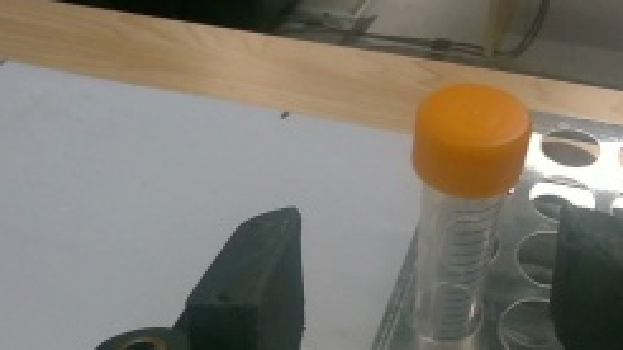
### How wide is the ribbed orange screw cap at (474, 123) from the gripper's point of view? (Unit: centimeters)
Something like 2.0cm.

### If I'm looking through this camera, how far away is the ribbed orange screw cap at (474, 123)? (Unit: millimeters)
Close to 95mm.

